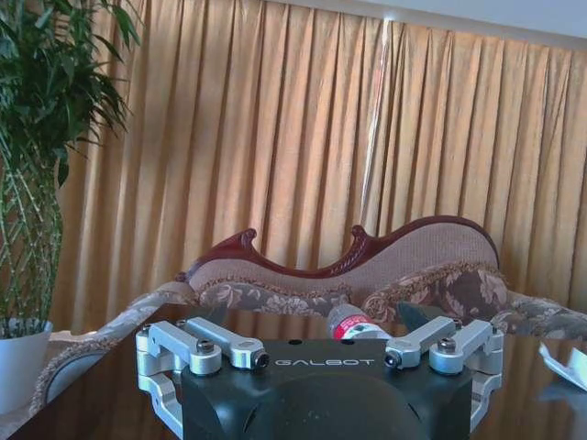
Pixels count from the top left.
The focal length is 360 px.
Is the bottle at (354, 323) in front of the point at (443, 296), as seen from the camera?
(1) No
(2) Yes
2

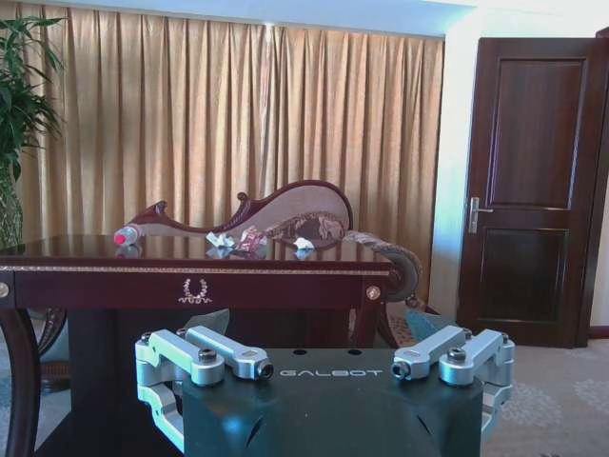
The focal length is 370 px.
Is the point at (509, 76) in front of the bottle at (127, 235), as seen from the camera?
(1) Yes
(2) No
2

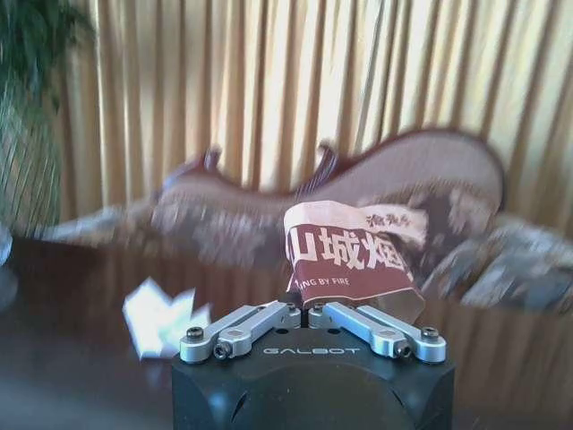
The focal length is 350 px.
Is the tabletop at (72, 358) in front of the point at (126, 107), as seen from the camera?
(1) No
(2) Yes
2

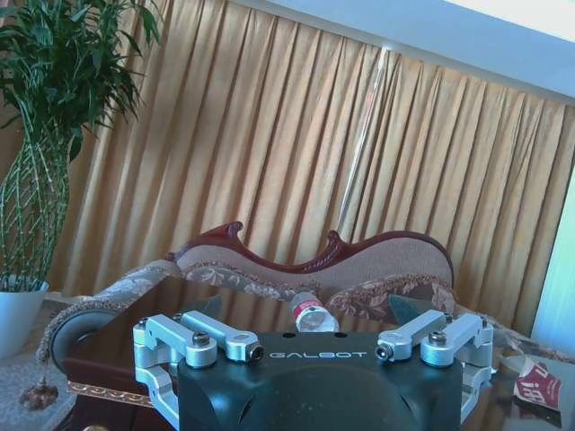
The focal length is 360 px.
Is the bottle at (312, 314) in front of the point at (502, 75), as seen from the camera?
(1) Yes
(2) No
1

